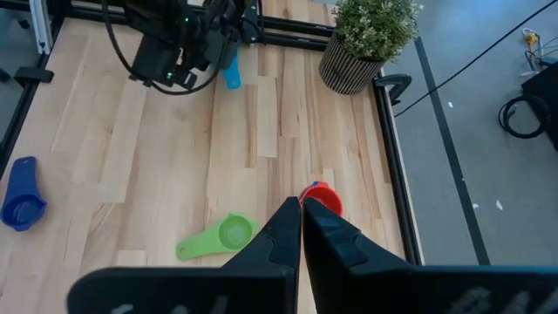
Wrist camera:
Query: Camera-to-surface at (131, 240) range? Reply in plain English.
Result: I'd estimate 46.7 centimetres.
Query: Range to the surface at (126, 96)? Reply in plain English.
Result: I'd estimate 56.9 centimetres.
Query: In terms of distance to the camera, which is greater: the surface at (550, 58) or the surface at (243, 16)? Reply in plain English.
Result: The more distant is the surface at (550, 58).
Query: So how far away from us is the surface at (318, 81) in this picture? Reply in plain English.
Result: The depth is 69.2 centimetres.
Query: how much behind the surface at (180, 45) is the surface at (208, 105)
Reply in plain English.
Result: 18.5 centimetres behind.
